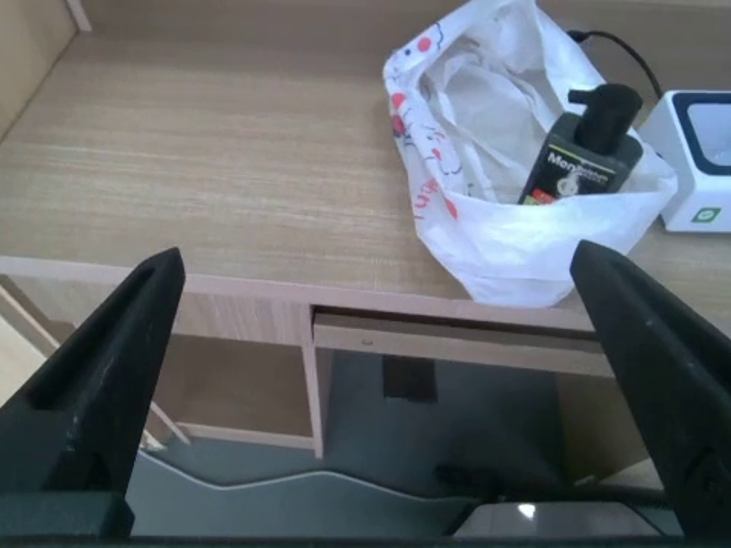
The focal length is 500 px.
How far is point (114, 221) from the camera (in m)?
0.429
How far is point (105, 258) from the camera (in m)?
0.408
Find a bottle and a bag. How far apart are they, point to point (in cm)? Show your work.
Bottle: at (591, 154), depth ≈ 34.8 cm
Bag: at (483, 76), depth ≈ 52.8 cm
Offset in the image plane ≈ 13.2 cm
Depth offset = 52.8 - 34.8 = 18.0 cm
Straight-line distance = √(offset in the image plane² + depth offset²) = √(13.2² + 18.0²) = 22.3 cm
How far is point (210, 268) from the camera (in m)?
0.404
